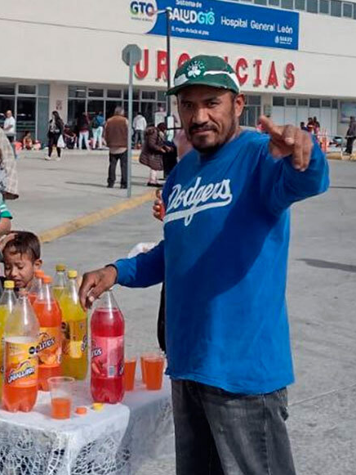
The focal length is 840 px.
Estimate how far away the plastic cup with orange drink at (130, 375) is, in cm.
317.8
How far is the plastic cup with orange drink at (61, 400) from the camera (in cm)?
289.6
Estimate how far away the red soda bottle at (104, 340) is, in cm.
294.7
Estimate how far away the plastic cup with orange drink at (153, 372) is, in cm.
318.9
